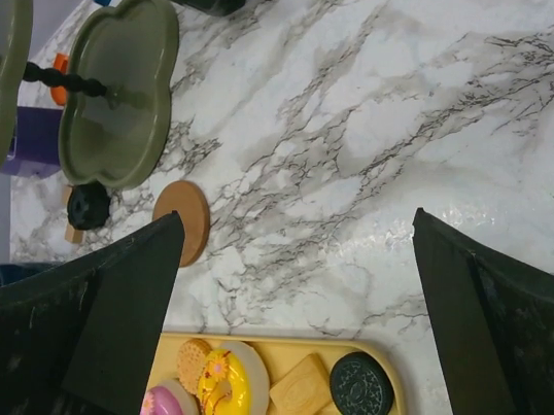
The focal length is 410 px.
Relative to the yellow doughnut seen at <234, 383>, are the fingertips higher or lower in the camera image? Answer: In the camera image, the fingertips appear higher than the yellow doughnut seen at <234, 383>.
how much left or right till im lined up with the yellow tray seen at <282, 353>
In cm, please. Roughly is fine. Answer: Close to 2 centimeters to the left.
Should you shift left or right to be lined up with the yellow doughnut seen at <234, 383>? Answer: My answer: left.
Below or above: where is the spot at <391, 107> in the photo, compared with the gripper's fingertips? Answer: In the photo, the spot at <391, 107> is above the gripper's fingertips.
